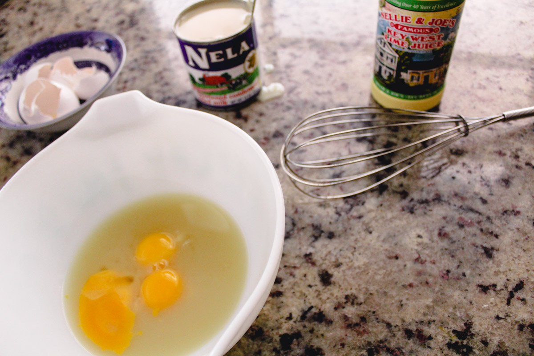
How far from the cracked eggshell at pixel (46, 101) is the raw egg at pixel (161, 289), in cm?
Answer: 22.9 cm
8 cm wide hole, the cracked eggshell at pixel (46, 101) pass or not
Write 1 for yes and 0 for no.
Answer: 1
In the real world, how wide is the raw egg at pixel (161, 289), in cm?
Answer: 3.4 cm
The can label at pixel (224, 69) width, in cm?
Answer: 6.7 cm
For my depth test, please say which of the can label at pixel (224, 69) and the raw egg at pixel (161, 289) is the farther object.
Answer: The can label
Guess how far the cracked eggshell at pixel (46, 101) is from the lens. Answer in cm.
Answer: 49.6 cm
